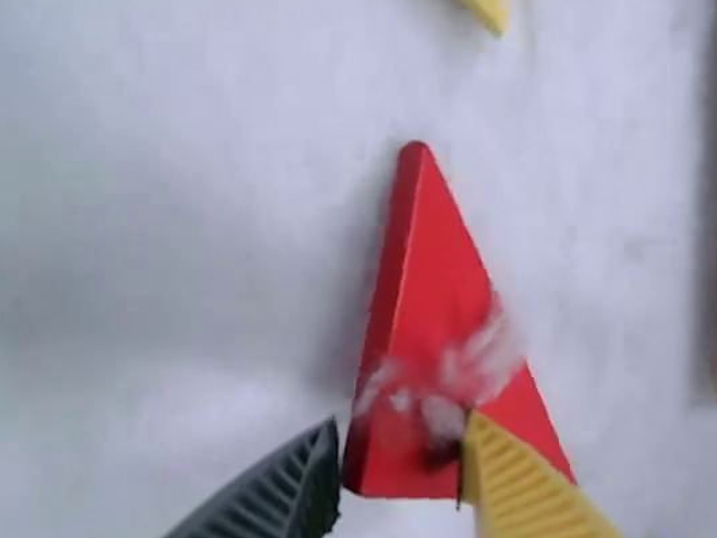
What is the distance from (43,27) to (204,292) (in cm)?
6.0

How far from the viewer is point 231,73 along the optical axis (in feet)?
0.390

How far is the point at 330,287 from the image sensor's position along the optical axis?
13.9 cm

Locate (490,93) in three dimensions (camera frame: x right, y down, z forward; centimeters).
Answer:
(2.6, -3.4, 11.9)

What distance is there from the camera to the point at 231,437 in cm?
16.1

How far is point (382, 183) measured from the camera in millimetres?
128

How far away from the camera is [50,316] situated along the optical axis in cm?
14.5

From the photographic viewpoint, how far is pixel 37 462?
6.56 inches

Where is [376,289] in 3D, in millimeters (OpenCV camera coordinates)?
(4, 4, 126)

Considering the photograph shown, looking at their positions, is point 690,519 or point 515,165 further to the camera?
point 690,519

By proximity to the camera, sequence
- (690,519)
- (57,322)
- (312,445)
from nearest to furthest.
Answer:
1. (312,445)
2. (57,322)
3. (690,519)

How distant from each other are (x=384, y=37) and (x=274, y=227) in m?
0.045

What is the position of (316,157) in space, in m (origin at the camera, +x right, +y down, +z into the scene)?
(-0.008, -0.023, 0.126)

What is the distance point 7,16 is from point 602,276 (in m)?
0.129

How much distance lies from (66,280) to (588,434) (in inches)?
5.22

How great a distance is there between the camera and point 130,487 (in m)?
0.170

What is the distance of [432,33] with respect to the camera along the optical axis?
11.4 centimetres

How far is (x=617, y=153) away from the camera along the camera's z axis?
0.123 meters

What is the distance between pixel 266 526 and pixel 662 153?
0.103m

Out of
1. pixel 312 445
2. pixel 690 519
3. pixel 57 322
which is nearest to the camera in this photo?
pixel 312 445

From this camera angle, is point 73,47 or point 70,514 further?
point 70,514

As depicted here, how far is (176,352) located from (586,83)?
0.109 meters

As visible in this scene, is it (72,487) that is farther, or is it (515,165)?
(72,487)
